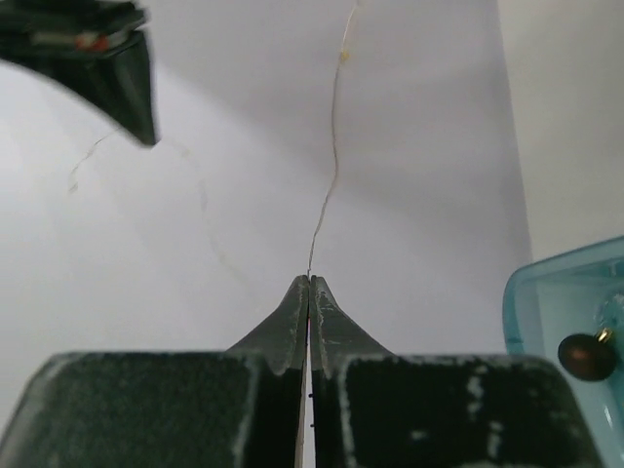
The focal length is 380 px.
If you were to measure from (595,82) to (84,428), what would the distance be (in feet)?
1.57

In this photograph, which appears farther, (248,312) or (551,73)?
(248,312)

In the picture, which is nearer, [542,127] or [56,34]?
[56,34]

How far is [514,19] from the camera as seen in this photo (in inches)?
19.89

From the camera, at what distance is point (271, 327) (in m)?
0.09

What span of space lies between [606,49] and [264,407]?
0.46m

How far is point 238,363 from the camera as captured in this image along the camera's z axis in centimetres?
3.4

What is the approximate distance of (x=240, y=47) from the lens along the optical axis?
1.919 feet

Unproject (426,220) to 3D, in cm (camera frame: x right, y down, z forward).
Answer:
(16.3, -2.4, 55.7)

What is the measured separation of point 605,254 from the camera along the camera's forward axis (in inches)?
10.48

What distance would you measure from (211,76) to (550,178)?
0.50m

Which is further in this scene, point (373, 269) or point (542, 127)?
point (373, 269)

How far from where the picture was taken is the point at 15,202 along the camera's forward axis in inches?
23.39

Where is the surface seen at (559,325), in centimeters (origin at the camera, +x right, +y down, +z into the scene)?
(26.5, 9.6, 41.1)

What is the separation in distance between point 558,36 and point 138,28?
42.9 cm

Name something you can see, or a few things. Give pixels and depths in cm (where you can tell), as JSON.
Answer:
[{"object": "dark brown ball", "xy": [588, 357], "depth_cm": 37.3}, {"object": "thin wire", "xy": [334, 147]}]

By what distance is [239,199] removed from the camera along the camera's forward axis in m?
0.58

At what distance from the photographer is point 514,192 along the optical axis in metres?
0.55
